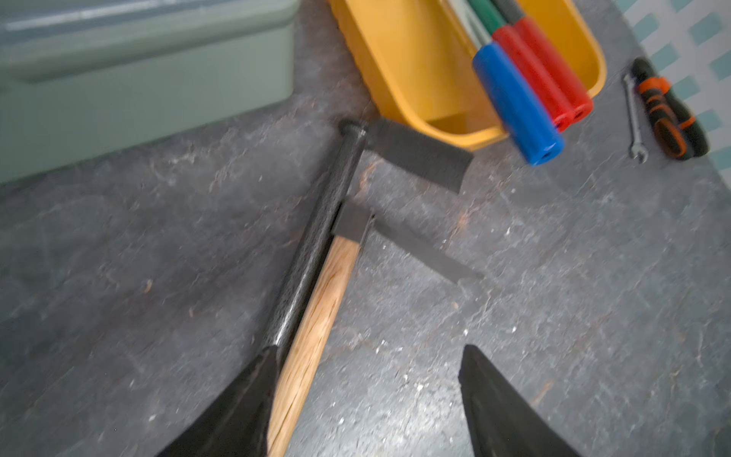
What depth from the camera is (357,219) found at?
0.222 metres

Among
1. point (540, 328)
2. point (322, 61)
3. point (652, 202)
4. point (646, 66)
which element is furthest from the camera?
point (646, 66)

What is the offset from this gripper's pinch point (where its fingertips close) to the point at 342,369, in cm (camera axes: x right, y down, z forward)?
(-2.2, 6.8, 12.5)

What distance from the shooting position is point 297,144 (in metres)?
0.261

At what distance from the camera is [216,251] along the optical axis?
224 mm

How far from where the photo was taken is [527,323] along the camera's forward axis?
26.2 cm

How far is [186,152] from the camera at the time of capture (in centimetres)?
23.8

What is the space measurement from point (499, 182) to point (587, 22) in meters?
0.337

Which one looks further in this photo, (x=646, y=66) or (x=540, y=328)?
(x=646, y=66)

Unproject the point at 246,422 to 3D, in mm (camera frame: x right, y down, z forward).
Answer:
(-36, 55, 75)

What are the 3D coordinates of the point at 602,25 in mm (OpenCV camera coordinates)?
(376, -297, 408)

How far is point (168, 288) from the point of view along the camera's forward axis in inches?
8.28

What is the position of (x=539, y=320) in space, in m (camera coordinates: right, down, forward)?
(0.178, 0.095, 0.265)

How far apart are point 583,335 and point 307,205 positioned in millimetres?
315

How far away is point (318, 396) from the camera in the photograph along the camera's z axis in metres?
0.212

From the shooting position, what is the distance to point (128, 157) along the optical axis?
228mm

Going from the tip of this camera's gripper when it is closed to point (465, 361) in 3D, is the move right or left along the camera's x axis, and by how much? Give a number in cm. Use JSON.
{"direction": "right", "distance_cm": 3.5}

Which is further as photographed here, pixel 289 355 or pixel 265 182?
pixel 265 182

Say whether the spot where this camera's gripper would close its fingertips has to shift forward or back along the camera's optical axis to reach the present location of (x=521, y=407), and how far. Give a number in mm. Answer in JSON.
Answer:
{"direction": "back", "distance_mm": 29}

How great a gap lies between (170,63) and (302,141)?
4.58 inches

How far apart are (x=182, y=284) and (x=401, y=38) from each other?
34.3cm

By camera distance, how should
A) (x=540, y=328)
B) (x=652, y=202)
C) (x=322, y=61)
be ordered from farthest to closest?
(x=652, y=202) > (x=322, y=61) > (x=540, y=328)

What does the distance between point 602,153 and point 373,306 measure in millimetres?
361

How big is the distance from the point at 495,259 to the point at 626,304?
166mm

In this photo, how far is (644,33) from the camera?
1.478ft

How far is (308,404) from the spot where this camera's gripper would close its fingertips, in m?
0.153
